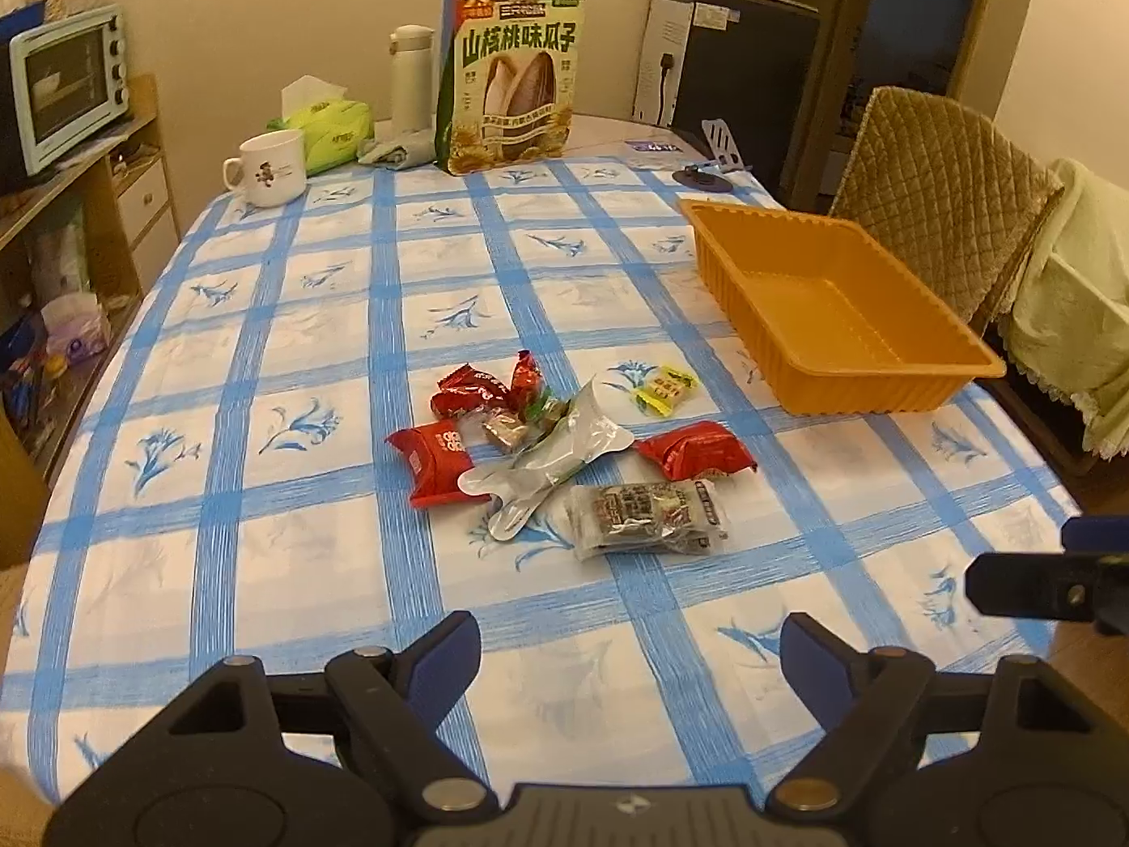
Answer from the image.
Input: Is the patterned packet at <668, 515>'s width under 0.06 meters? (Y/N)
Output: Y
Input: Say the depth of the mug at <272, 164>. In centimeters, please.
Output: about 55.9 centimeters
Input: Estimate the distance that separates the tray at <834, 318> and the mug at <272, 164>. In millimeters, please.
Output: about 663 millimeters
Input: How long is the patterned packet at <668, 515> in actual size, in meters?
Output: about 0.084 meters
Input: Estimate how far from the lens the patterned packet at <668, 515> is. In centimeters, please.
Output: about 32.8 centimeters
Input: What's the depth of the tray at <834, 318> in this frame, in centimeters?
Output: about 55.7 centimeters
